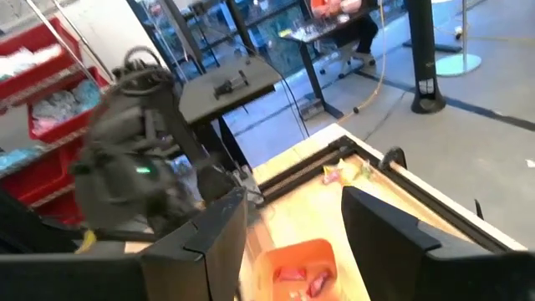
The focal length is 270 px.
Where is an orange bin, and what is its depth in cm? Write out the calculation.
Pixel: (309, 255)
Opposite edges: (254, 270), (336, 270)
Size in pixels = 336 - 254 = 82 px
Physical size ~ 15.7 cm
Depth = focal length * physical size / size in pixels = 270 * 15.7 / 82 = 51.7 cm
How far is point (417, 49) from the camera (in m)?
1.930
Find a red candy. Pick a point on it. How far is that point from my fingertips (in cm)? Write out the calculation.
Where the fingertips would meet: pixel (298, 196), depth ~ 10.9 cm
Red candy: pixel (287, 274), depth ~ 53.5 cm
Ahead = object depth - fingertip depth = 53.5 - 10.9 = 42.6 cm
Right of the fingertips ~ 1.8 cm
Down from the fingertips ~ 22.7 cm
Straight-line distance = sqrt(ahead**2 + right**2 + down**2) = sqrt(42.6**2 + 1.8**2 + 22.7**2) = 48.3 cm
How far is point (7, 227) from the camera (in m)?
0.520
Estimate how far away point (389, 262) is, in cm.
7.1
